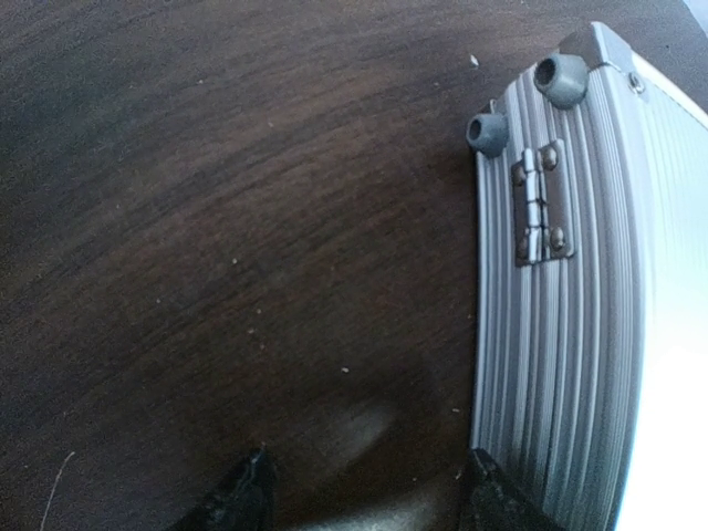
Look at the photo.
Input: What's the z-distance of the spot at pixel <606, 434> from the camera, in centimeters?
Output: 6.6 centimeters.
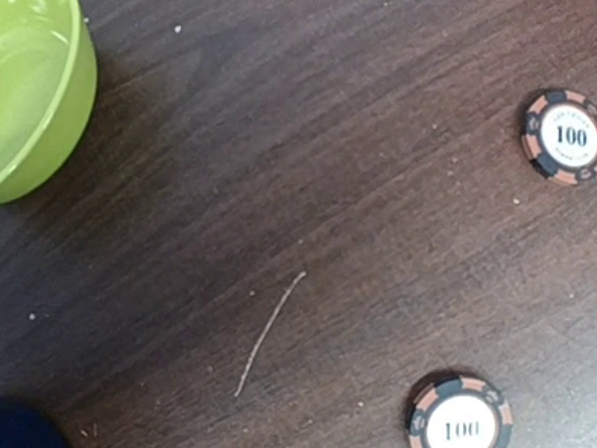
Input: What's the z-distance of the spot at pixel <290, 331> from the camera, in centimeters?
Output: 19.2 centimeters.
